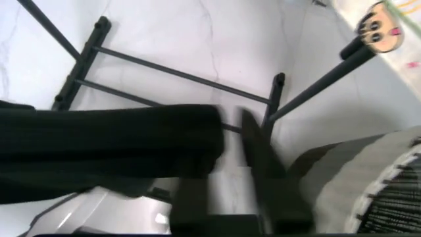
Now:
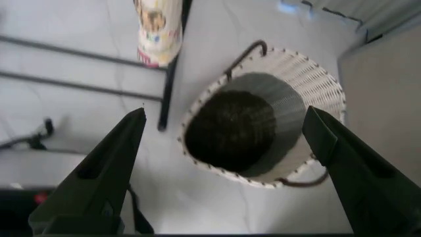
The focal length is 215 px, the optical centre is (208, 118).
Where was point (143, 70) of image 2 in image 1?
[242, 98]
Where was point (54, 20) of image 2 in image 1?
[158, 35]
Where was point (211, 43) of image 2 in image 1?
[322, 74]
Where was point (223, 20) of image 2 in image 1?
[339, 48]
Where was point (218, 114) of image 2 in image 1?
hidden
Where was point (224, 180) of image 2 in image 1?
out of view
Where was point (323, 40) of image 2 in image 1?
out of view
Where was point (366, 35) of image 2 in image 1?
out of view
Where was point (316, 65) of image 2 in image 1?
out of view
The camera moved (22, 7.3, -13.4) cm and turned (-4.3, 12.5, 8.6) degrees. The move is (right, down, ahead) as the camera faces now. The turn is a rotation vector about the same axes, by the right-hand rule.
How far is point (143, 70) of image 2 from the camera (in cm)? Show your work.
In image 1: (242, 98)
Lens distortion: small
Without the rotation = (242, 98) rotated by (4.3, -12.5, -8.6) degrees = (190, 80)
Shift in x = 190 - 143 = 47 px
Pixels from centre = 190 - 208 = -18 px
Depth = (focal length · move right - pixels from centre · move ahead) / shift = (215 · 22 - (-18) · (-13.4)) / 47 = (4730 - 241.2) / 47 = 4488.8 / 47 = 95.5 cm
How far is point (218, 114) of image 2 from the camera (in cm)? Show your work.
In image 1: hidden, so can't triangulate
Estimated depth ≈ 96.2 cm
